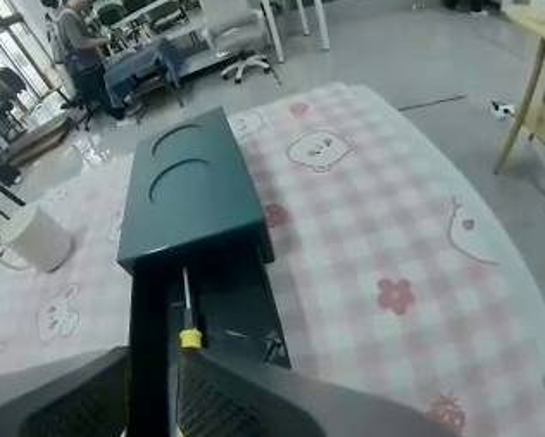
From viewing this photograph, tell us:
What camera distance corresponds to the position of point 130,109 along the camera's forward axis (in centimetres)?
266.3

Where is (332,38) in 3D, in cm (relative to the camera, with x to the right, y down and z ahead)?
(78.1, -189.9, 272.6)

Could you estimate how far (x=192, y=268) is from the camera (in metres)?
0.256

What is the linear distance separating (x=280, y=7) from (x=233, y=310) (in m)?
4.323

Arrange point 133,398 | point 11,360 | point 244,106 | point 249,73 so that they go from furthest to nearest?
point 249,73 → point 244,106 → point 11,360 → point 133,398

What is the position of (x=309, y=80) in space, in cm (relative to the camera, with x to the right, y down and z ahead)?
(37.2, -114.1, 220.0)

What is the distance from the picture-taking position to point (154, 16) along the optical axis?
2637 mm

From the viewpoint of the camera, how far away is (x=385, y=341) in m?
0.219

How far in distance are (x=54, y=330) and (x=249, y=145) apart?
0.401 meters

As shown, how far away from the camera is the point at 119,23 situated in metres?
2.056

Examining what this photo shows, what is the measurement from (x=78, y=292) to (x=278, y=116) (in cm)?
43.0

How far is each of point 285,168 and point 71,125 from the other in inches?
164.96

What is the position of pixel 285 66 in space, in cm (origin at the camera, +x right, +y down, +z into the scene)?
(21.1, -145.1, 247.0)

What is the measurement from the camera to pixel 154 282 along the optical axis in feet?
0.819

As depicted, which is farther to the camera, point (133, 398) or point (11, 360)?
point (11, 360)

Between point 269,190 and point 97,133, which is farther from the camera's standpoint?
point 97,133

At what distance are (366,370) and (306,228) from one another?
0.490 ft

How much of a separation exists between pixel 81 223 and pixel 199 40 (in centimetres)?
365.4

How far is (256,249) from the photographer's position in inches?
10.01

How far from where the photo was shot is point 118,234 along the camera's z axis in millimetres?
340

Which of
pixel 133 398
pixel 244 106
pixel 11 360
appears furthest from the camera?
pixel 244 106

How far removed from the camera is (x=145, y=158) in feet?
1.094

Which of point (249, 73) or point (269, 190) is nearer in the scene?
point (269, 190)
